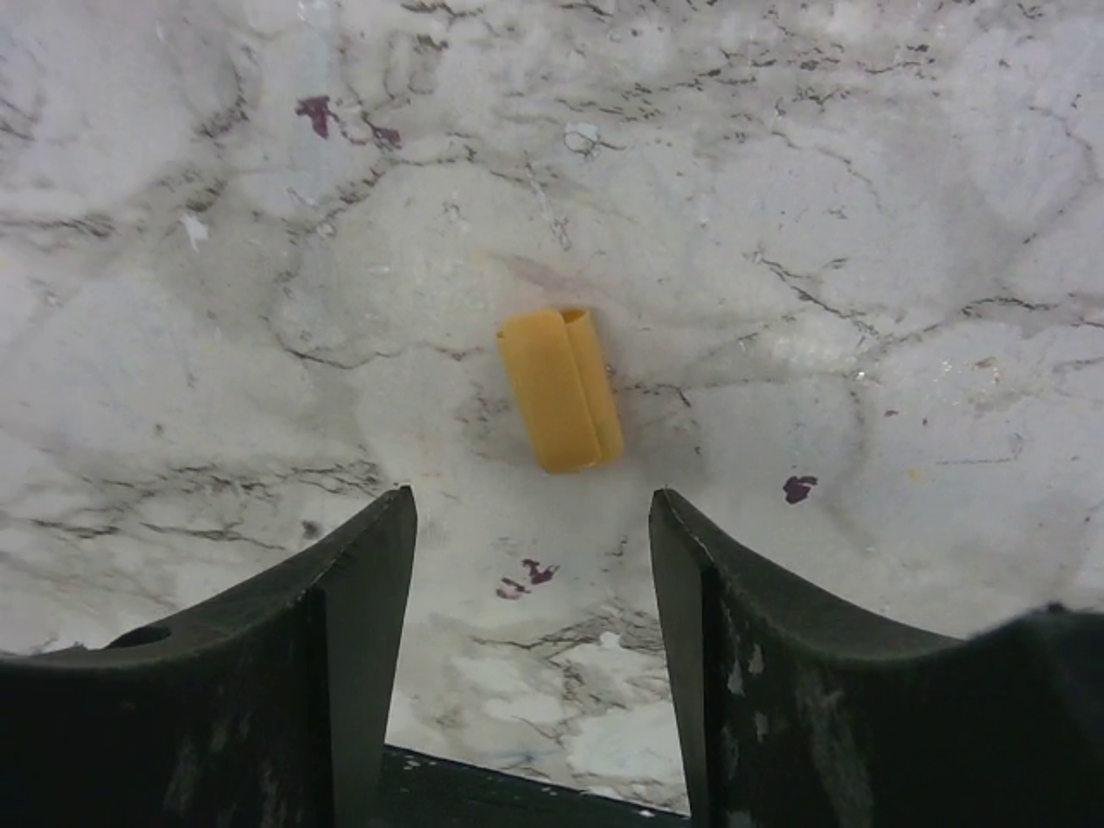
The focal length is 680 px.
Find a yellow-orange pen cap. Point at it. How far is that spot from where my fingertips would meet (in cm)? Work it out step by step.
Where the fingertips would meet: at (530, 507), depth ≈ 14.9 cm
Yellow-orange pen cap: at (549, 349), depth ≈ 15.6 cm
Ahead = object depth - fingertip depth = 15.6 - 14.9 = 0.7 cm
Right of the fingertips ≈ 0.4 cm
Down from the fingertips ≈ -3.5 cm
Distance = √(ahead² + right² + down²) = √(0.7² + 0.4² + (-3.5)²) = 3.6 cm
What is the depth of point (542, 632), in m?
0.215
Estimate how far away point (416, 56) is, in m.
0.149
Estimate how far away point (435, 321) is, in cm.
17.5
